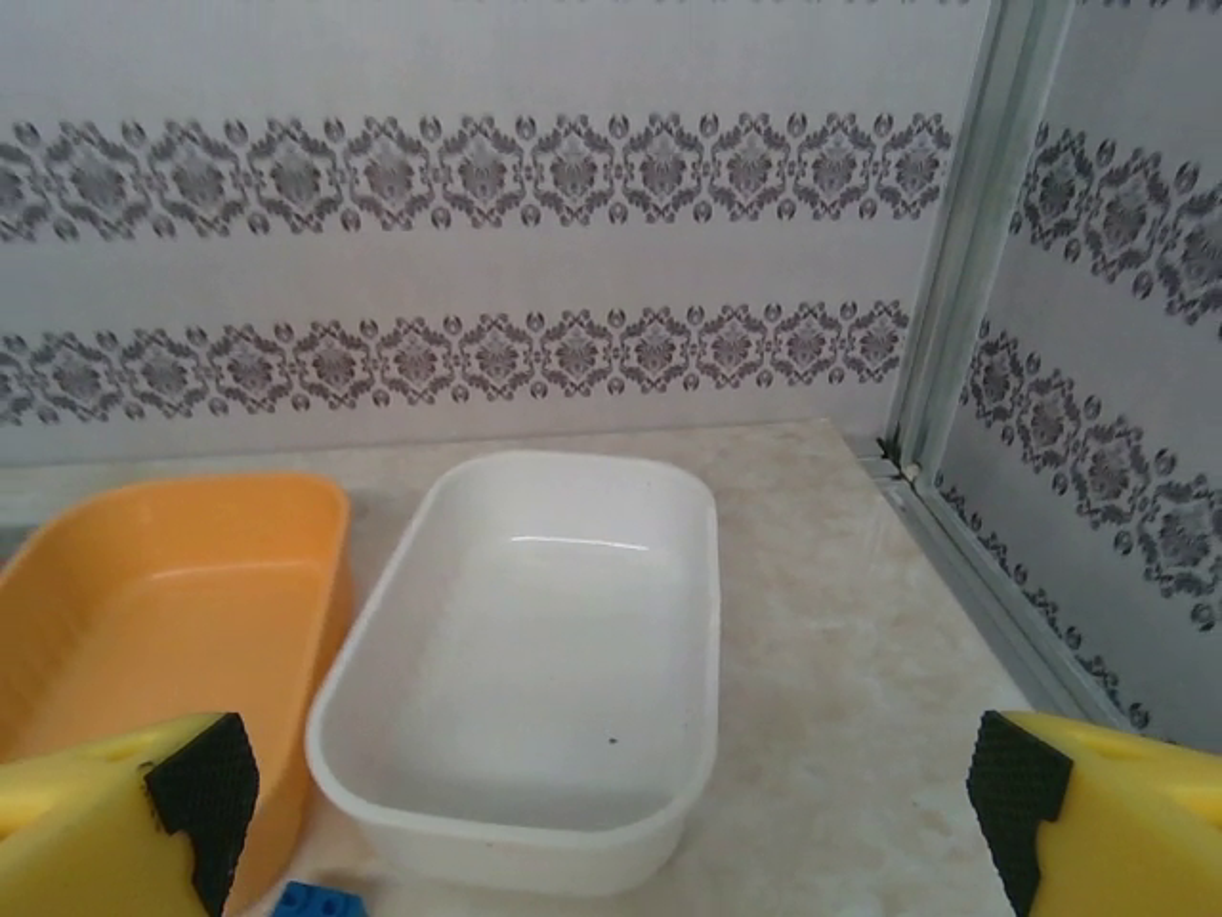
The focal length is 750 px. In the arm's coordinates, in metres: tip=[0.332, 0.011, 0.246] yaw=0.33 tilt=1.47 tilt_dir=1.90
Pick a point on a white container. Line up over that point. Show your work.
White container: at (510, 730)
Spot straight below the gripper: below the picture
Offset right in the picture ≈ -0.051 m
Offset up in the picture ≈ 0.185 m
Picture right, in the arm's axes = (cos(yaw), sin(yaw)) = (cos(0.33), sin(0.33)) = (0.946, 0.324)
Picture up, in the arm's axes = (-sin(yaw), cos(yaw)) = (-0.324, 0.946)
Move = offset right · picture right + offset up · picture up = -0.051 · (0.946, 0.324) + 0.185 · (-0.324, 0.946) = (-0.108, 0.158) m
Goal = tip + move = (0.332, 0.011) + (-0.108, 0.158) = (0.224, 0.169) m
Distance to move = √((-0.108)² + 0.158²) = 0.191 m
Lined up to begin with (within 0.02 m)? 0.191 ≥ 0.02, so no
